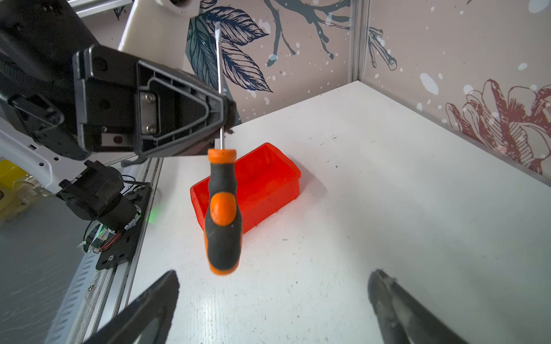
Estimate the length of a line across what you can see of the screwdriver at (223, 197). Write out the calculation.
True size ≈ 7.4 cm
Opposite edges: (222, 274), (225, 149)
Apparent size = √((225 − 222)² + (274 − 149)²) = 125 px
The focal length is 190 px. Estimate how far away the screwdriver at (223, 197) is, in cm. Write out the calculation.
Depth = focal length × true size ÷ apparent size = 190 × 7.4 ÷ 125 = 11.2 cm
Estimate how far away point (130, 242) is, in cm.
39.9
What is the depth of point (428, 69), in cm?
47.4
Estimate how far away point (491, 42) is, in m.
0.351
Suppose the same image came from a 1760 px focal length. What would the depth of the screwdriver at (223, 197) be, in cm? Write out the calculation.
Depth = focal length × true size ÷ apparent size = 1760 × 7.4 ÷ 125 = 104.2 cm
